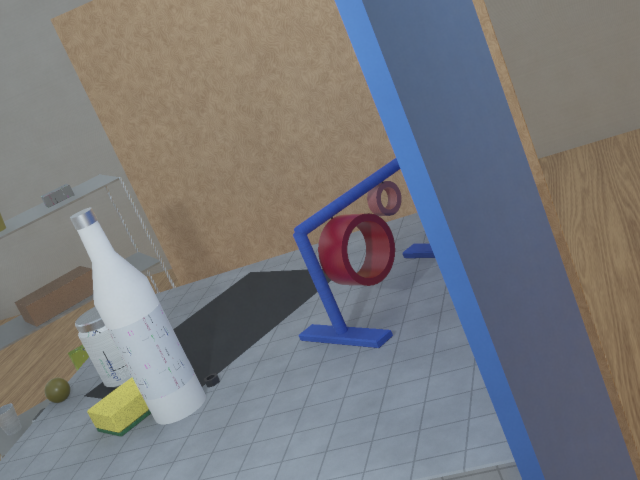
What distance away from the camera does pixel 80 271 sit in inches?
118.69

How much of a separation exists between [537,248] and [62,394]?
764 mm

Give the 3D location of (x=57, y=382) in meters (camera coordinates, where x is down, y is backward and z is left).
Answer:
(0.224, -1.442, 0.413)

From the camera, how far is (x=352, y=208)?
1.859 metres

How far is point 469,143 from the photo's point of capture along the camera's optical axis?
1007 millimetres

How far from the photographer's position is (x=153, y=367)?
119.5 cm

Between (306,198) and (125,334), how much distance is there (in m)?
0.754

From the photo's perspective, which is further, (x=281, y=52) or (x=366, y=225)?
(x=281, y=52)

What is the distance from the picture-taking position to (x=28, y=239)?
5468 mm

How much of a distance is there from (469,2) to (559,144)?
3.156m

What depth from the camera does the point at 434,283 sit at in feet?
4.279

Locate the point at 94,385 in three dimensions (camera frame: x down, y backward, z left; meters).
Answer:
(0.233, -1.469, 0.361)

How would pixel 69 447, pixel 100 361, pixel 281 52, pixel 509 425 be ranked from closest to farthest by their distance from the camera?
pixel 509 425 < pixel 69 447 < pixel 100 361 < pixel 281 52

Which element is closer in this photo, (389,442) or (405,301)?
(389,442)

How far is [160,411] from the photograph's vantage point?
1.218 m

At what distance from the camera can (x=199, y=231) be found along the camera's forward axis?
1951 millimetres

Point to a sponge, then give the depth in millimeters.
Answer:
(119,410), 1242 millimeters

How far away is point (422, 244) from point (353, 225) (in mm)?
261
